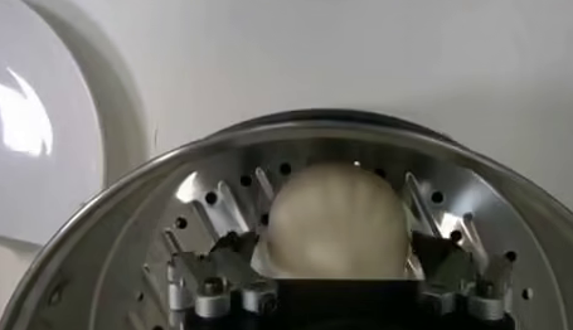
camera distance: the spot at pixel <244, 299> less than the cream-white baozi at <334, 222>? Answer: Yes
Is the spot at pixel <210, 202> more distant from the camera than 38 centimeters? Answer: No
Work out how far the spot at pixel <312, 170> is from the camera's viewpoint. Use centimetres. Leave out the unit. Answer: 24.2
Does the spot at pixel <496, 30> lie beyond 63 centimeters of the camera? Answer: No
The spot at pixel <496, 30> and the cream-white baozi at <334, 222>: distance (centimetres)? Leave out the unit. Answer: 25.1
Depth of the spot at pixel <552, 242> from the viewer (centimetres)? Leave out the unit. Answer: 21.1
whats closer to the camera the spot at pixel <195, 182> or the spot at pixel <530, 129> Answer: spot at pixel <195, 182>
